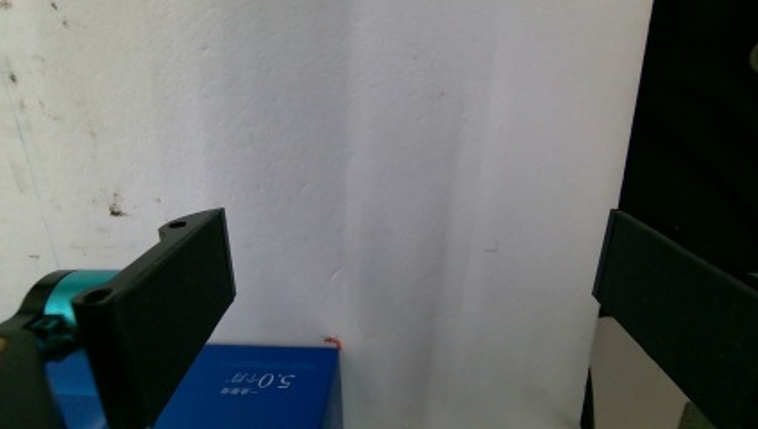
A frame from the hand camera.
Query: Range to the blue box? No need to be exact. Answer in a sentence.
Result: That's 192 millimetres.
